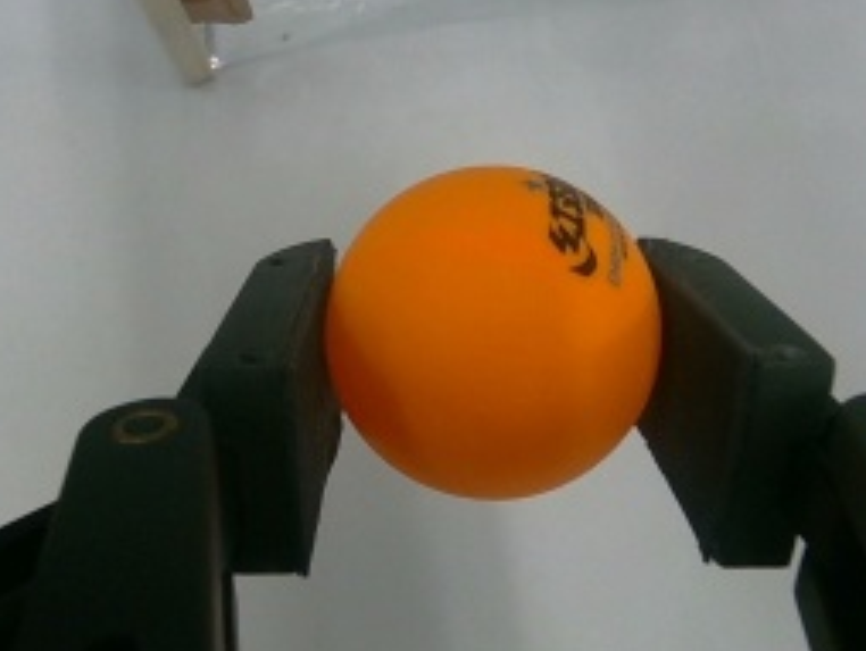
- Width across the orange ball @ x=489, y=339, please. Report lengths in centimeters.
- About 4.1 centimeters
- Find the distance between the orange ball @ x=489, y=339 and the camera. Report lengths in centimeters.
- About 8.4 centimeters
